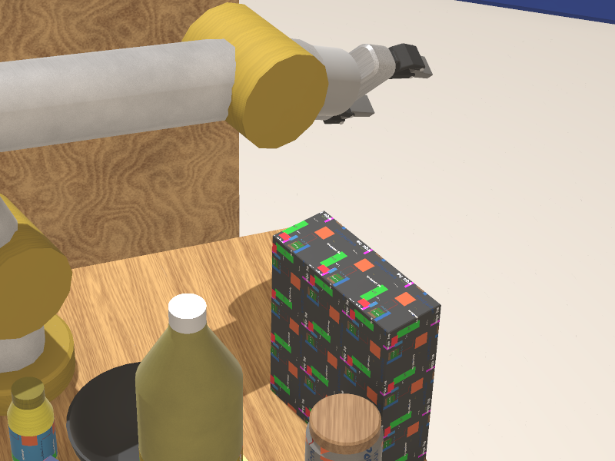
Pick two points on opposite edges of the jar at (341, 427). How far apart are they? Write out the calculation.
Physical span ~ 6.5 cm
Edges: (307, 427), (381, 427)
Apparent span = 381 - 307 = 74 px
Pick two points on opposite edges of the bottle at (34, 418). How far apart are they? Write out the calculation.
Physical span ~ 4.2 cm
Edges: (7, 421), (53, 417)
Apparent span = sqrt((53 - 7)**2 + (421 - 417)**2) = 46 px
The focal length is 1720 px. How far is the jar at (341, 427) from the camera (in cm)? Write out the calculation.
Distance = focal length * physical span / apparent span = 1720 * 6.5 / 74 = 151.1 cm
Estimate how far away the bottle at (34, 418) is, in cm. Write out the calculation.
Distance = focal length * physical span / apparent span = 1720 * 4.2 / 46 = 157.0 cm
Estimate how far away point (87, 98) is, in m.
1.534
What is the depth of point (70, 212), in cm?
219.2
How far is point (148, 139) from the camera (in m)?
2.160
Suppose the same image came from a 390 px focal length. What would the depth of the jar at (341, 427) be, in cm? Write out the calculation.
Distance = focal length * physical span / apparent span = 390 * 6.5 / 74 = 34.3 cm
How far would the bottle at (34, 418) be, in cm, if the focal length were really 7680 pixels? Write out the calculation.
Distance = focal length * physical span / apparent span = 7680 * 4.2 / 46 = 701.2 cm
